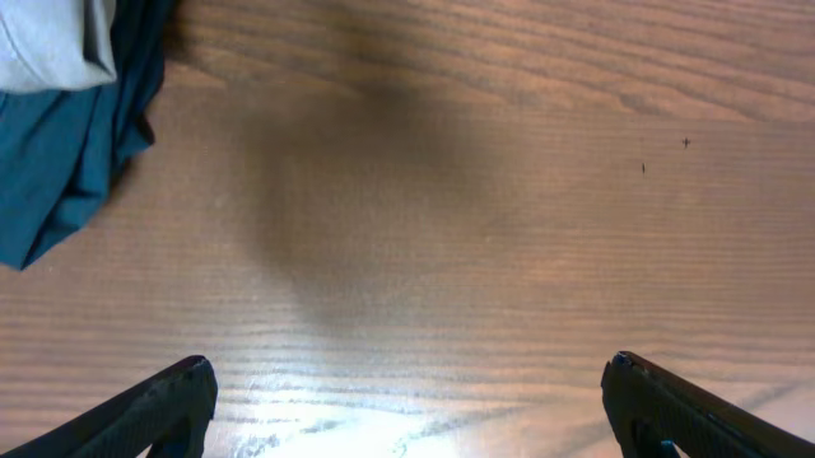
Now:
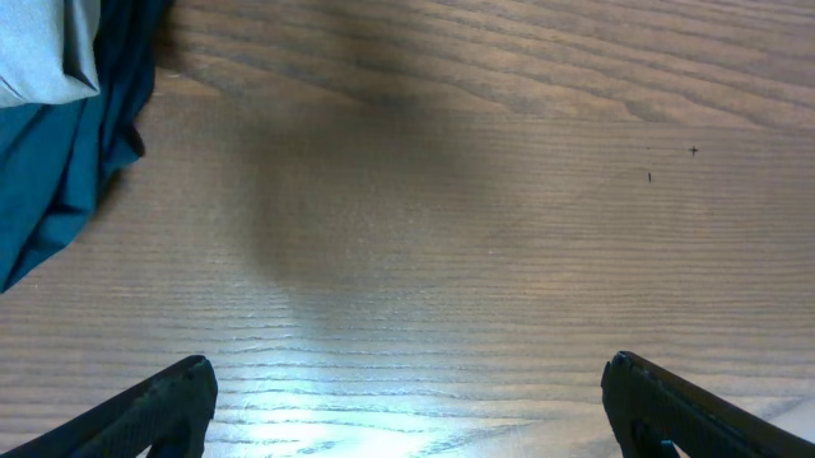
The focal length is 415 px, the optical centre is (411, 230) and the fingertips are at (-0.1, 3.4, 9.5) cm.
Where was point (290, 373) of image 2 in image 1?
[294, 355]
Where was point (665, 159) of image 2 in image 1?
[658, 151]
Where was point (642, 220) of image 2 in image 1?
[636, 210]
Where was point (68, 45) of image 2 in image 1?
[87, 33]
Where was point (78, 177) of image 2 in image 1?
[92, 161]
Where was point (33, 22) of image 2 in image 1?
[56, 11]
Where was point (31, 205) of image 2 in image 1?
[48, 187]
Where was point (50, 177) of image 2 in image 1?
[66, 161]
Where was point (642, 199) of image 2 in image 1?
[636, 189]
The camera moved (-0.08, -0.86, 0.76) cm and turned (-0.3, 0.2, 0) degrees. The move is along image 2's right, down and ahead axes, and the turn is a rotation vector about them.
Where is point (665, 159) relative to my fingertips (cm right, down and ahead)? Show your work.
Match in image 1: (658, 151)
Lens distortion: small, but the shift is too small to rely on once the turn is undone
Depth ≈ 26.2 cm
Right of the camera ≈ 16.2 cm
Down from the camera ≈ -4.5 cm
Offset = (right, down, depth) - fingertips = (16.2, -4.5, 26.2) - (-0.1, 3.4, 9.5) = (16.3, -7.9, 16.7) cm
Between the fingers? no
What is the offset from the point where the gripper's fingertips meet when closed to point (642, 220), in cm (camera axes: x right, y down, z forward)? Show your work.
Match in image 1: (636, 210)
Lens distortion: small, but the shift is too small to rely on once the turn is undone
Depth ≈ 25.7 cm
Right of the camera ≈ 14.5 cm
Down from the camera ≈ -0.6 cm
Offset = (right, down, depth) - fingertips = (14.5, -0.6, 25.7) - (-0.1, 3.4, 9.5) = (14.6, -4.0, 16.2) cm
Between the fingers? no
